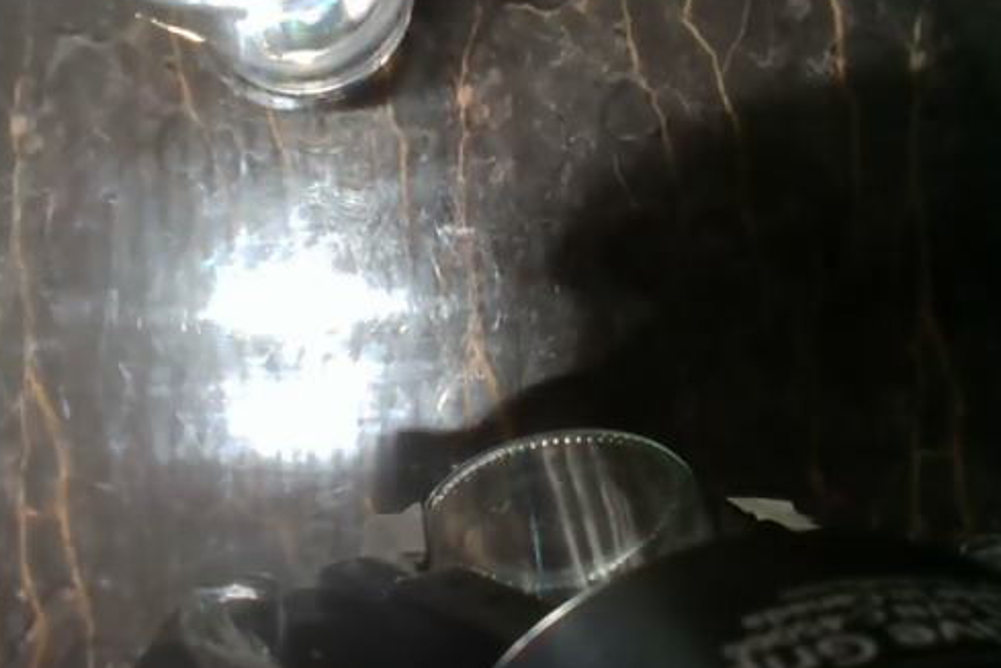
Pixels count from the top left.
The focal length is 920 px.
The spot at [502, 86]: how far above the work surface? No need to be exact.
about 0 cm

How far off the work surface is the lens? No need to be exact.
about 31 cm

